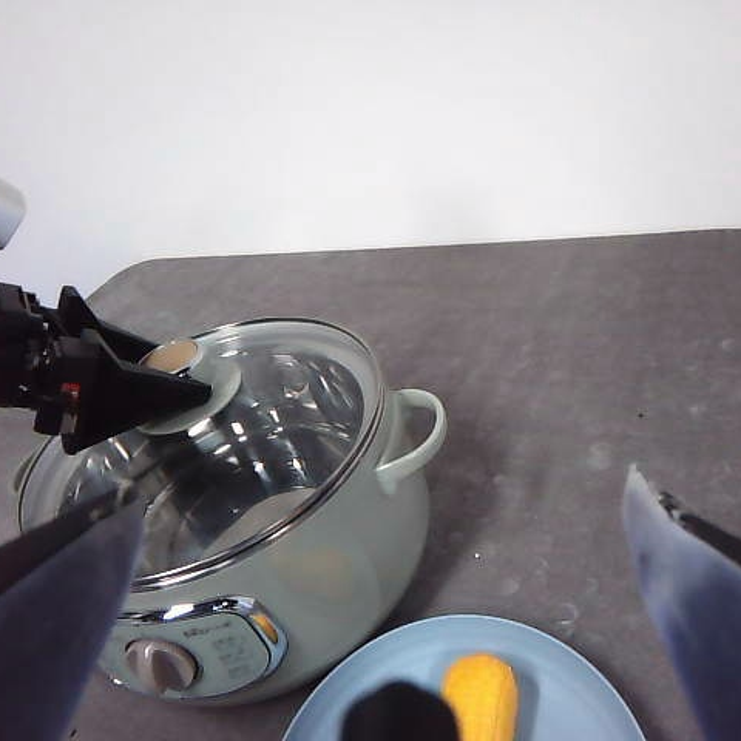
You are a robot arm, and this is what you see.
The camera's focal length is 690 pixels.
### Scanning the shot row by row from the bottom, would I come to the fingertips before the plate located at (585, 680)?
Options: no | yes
no

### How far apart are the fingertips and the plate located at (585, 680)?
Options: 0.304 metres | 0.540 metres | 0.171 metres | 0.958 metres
0.304 metres

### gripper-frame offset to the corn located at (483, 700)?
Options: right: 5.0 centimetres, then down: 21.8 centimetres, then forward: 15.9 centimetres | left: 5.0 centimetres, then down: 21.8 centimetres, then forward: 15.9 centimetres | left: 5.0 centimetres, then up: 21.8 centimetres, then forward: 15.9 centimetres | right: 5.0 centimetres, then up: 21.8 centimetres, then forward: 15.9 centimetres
right: 5.0 centimetres, then down: 21.8 centimetres, then forward: 15.9 centimetres

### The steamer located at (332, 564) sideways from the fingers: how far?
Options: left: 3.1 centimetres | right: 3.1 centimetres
left: 3.1 centimetres

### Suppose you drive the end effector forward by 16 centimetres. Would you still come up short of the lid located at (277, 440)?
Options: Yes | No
Yes

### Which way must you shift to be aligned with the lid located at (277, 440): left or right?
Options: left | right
left

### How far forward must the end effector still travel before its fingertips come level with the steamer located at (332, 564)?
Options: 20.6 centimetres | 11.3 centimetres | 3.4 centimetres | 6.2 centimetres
20.6 centimetres

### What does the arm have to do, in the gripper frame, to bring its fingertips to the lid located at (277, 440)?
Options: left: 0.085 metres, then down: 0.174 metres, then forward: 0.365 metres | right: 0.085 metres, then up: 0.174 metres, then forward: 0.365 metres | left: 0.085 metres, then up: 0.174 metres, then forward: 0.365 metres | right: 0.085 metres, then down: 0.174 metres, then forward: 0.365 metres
left: 0.085 metres, then down: 0.174 metres, then forward: 0.365 metres

